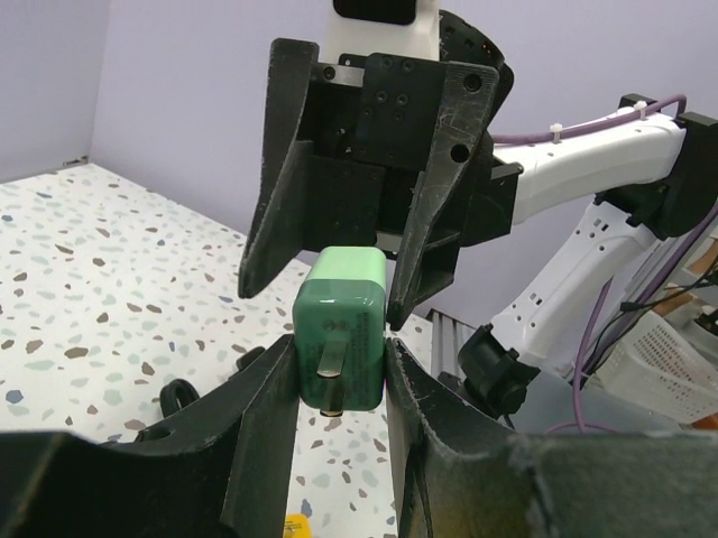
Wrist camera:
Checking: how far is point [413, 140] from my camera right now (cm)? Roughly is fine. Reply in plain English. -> The distance between the lens and point [413, 140] is 21 cm.
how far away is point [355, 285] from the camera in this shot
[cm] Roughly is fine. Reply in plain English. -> From the viewpoint of this photo, point [355, 285] is 13 cm away.
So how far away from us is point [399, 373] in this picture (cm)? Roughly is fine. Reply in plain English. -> The camera is separated from point [399, 373] by 11 cm.
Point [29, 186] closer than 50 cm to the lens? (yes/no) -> No
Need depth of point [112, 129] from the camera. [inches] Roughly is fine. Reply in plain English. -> In this image, the depth of point [112, 129] is roughly 32 in.
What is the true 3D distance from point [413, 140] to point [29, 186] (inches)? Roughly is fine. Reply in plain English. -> Measured point to point, point [413, 140] and point [29, 186] are 28 in apart.
